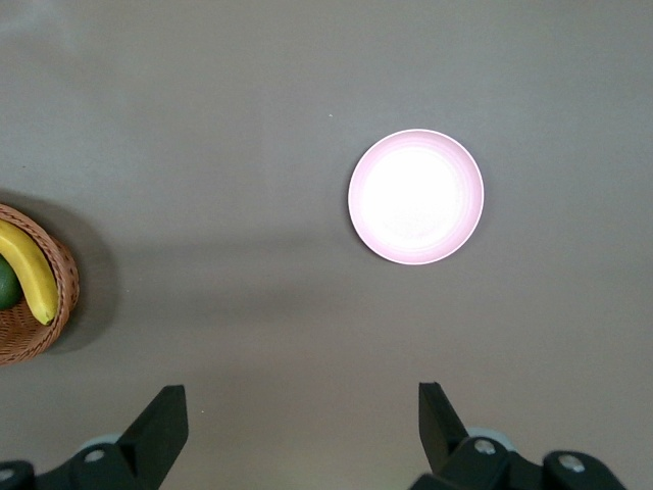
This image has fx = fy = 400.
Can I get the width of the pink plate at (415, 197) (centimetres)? 20.0 centimetres
